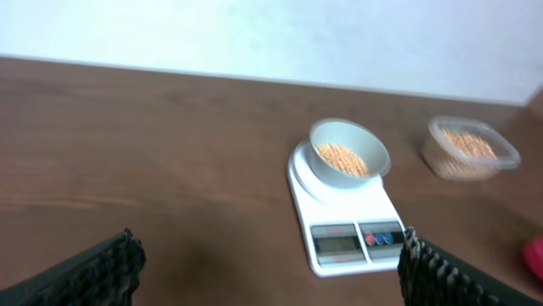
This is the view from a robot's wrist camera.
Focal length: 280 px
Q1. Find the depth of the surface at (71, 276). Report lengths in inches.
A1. 2.6

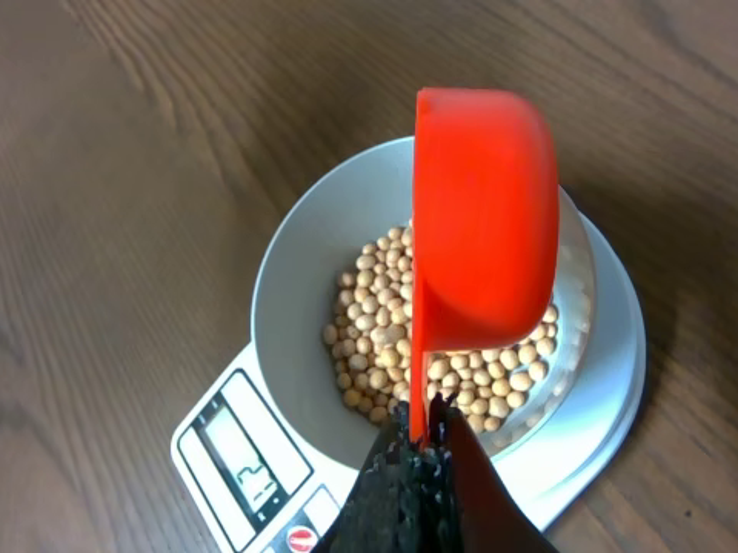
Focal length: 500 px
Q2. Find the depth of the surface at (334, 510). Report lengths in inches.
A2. 8.5

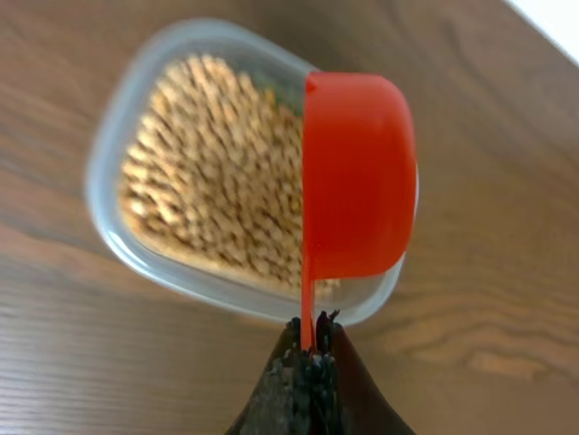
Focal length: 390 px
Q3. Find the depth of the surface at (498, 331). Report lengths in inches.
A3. 14.9

